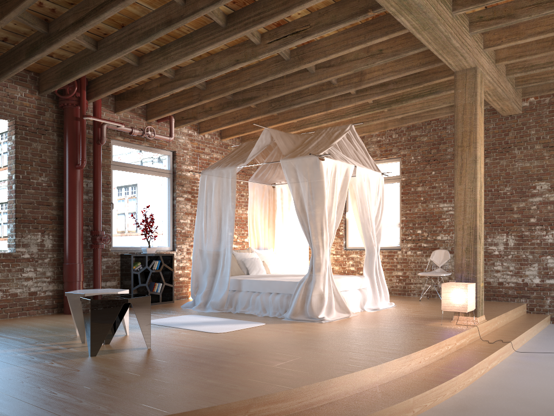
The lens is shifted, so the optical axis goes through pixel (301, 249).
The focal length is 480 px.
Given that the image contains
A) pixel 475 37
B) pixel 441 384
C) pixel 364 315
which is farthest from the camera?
pixel 364 315

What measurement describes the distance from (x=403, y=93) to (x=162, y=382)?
632 centimetres

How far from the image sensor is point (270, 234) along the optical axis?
29.0ft

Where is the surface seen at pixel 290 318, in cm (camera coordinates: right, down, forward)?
(-12, 88, 607)

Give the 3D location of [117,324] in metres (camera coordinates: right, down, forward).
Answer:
(-1.77, 0.73, 4.62)

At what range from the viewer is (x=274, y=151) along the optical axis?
25.7 ft

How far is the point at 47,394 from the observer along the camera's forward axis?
9.92 feet

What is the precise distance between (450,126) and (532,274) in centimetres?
297

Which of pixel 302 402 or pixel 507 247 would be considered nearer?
pixel 302 402

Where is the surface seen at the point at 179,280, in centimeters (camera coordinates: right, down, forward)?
(-220, 57, 868)

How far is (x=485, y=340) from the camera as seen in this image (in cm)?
553

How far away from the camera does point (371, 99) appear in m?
7.57

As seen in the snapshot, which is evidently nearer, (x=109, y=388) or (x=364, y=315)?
(x=109, y=388)

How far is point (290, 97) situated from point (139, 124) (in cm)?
258

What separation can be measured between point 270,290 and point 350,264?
3.59 m

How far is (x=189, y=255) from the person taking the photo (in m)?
8.85

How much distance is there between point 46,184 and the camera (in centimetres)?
675

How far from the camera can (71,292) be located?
4.82m

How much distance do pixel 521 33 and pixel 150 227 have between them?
5986 millimetres

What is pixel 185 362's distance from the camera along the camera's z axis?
3.85 meters

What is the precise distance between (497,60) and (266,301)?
177 inches

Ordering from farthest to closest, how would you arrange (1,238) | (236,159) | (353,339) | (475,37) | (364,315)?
(1,238)
(236,159)
(364,315)
(475,37)
(353,339)

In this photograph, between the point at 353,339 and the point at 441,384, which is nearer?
the point at 441,384
